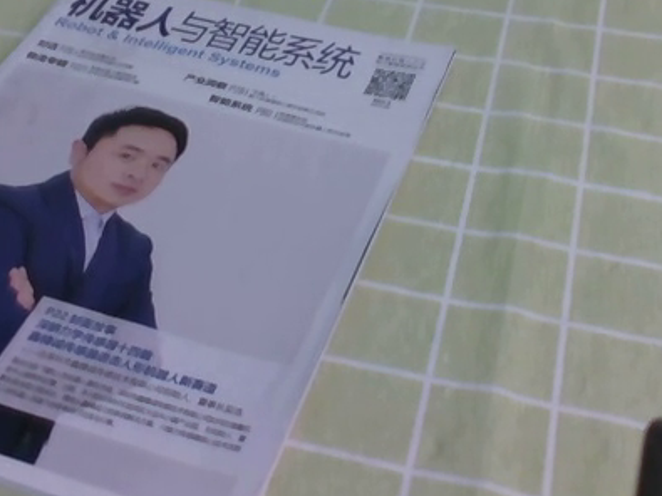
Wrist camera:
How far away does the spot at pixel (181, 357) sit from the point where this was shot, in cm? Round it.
The camera is 40cm from the spot at pixel (181, 357).

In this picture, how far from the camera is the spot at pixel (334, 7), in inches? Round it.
Its depth is about 22in.

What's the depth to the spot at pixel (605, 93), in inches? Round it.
About 20in from the camera.

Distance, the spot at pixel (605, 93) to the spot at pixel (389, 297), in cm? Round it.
~17cm

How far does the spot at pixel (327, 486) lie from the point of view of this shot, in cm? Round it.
About 37cm from the camera.

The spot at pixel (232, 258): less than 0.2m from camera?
no

